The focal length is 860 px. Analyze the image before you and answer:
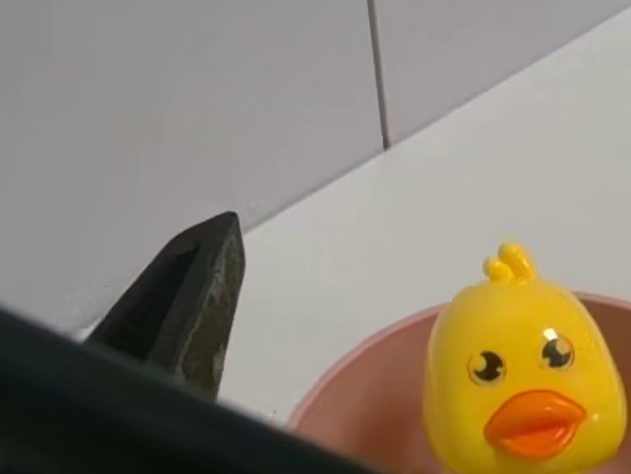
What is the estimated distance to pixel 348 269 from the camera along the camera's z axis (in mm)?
395

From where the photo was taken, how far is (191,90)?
14.46 inches

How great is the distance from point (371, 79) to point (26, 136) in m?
0.166

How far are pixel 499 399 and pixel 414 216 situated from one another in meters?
0.223

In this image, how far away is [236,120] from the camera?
38.9cm

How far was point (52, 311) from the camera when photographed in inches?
14.99

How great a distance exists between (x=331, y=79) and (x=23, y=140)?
14.2 centimetres

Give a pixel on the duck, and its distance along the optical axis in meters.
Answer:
(526,409), 0.191 meters

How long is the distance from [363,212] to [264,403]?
118mm

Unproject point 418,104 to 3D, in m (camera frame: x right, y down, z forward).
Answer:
(0.056, -0.070, 0.455)

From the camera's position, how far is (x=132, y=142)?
362mm

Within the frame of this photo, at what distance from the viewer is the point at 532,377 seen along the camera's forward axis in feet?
0.640

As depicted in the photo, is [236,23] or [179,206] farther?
[179,206]

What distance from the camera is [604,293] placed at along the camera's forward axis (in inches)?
14.10

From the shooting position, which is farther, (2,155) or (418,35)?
(418,35)

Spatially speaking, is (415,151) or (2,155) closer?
(2,155)

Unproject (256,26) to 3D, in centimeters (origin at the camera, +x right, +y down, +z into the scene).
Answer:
(-2.3, -8.8, 37.0)

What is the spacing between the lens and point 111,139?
14.04 inches
